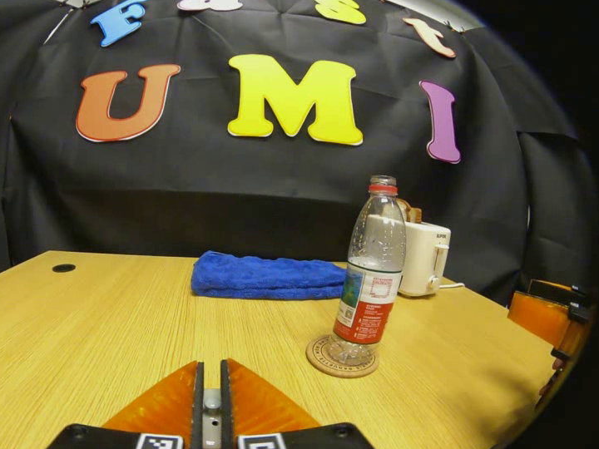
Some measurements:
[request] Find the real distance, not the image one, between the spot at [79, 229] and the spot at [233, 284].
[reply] ~49.5 cm.
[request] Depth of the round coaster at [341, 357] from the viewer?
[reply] ~25.9 cm.
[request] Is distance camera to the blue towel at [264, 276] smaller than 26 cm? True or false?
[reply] False.
